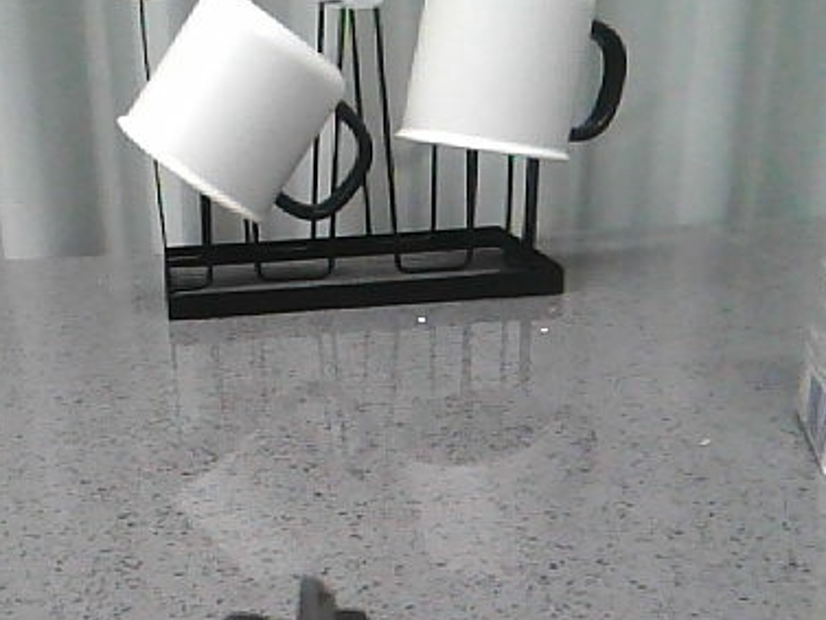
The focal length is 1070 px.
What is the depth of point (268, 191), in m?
0.56
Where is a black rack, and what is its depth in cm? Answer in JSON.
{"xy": [193, 266], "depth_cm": 71.0}
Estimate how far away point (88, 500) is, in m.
0.38
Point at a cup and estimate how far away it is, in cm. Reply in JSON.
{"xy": [237, 99], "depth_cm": 52.5}
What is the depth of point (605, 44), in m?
0.59
